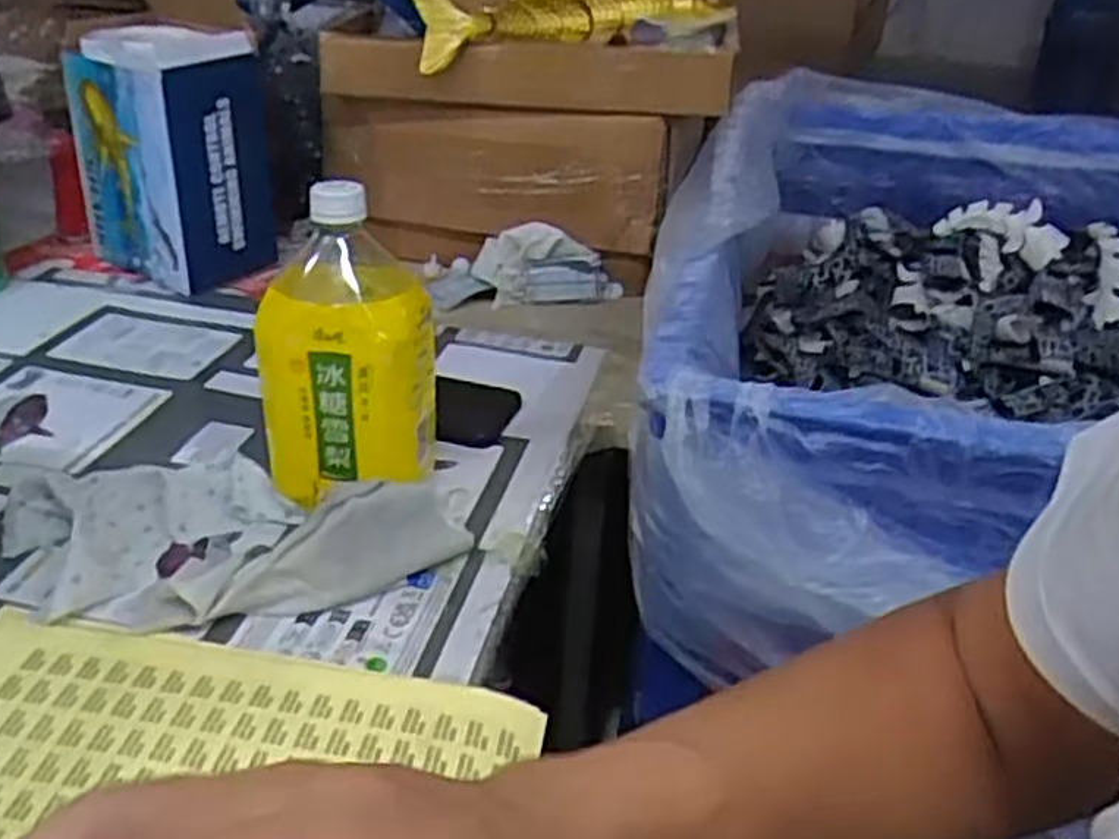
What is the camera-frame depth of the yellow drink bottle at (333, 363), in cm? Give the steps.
Edges: (317, 181), (315, 503)
Physical size across the line of sight ≈ 19.4 cm
Size in pixels = sqrt((317 - 315)^2 + (503 - 181)^2) = 322 px
Focal length ≈ 1010 px
Distance = focal length * physical size / size in pixels = 1010 * 19.4 / 322 = 60.9 cm
